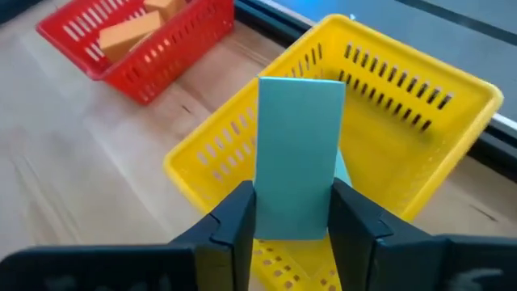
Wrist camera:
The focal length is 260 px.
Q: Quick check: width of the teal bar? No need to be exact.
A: That'd be about 0.03 meters.
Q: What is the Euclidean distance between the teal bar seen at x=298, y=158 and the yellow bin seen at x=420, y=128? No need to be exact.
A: approx 0.14 meters
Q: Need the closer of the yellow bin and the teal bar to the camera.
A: It looks like the teal bar is nearer.
